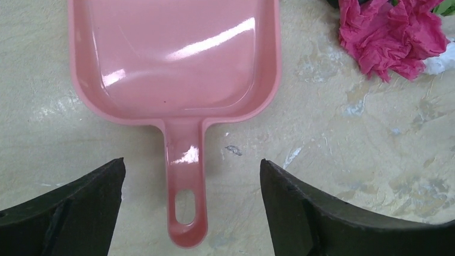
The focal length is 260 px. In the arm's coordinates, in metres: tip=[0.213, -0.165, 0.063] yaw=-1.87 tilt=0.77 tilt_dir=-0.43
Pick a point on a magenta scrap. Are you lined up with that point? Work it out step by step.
Magenta scrap: at (390, 31)
Going straight down, the gripper lands at: (188, 156)
Error right in the picture ≈ 0.162 m
Error up in the picture ≈ 0.095 m
Picture right, in the arm's axes = (cos(yaw), sin(yaw)) = (cos(-1.87), sin(-1.87)) = (-0.295, -0.956)
Picture up, in the arm's axes = (-sin(yaw), cos(yaw)) = (0.956, -0.295)
Move = error right × picture right + error up × picture up = 0.162 × (-0.295, -0.956) + 0.095 × (0.956, -0.295) = (0.043, -0.183) m
New position = tip + move = (0.213, -0.165) + (0.043, -0.183) = (0.256, -0.348) m
Distance to move = √(0.043² + (-0.183)²) = 0.188 m
Lined up (within 0.02 m)? 0.188 ≥ 0.02, so no
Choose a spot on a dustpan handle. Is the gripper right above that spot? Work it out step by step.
Dustpan handle: at (187, 186)
Going straight down, the gripper lands at: (188, 156)
Error right in the picture ≈ -0.001 m
Error up in the picture ≈ -0.021 m
Picture right, in the arm's axes = (cos(yaw), sin(yaw)) = (cos(-1.87), sin(-1.87)) = (-0.295, -0.956)
Picture up, in the arm's axes = (-sin(yaw), cos(yaw)) = (0.956, -0.295)
Move = error right × picture right + error up × picture up = -0.001 × (-0.295, -0.956) + (-0.021) × (0.956, -0.295) = (-0.020, 0.007) m
New position = tip + move = (0.213, -0.165) + (-0.020, 0.007) = (0.193, -0.158) m
Distance to move = √((-0.020)² + 0.007²) = 0.021 m
Lined up (within 0.02 m)? 0.021 ≥ 0.02, so no
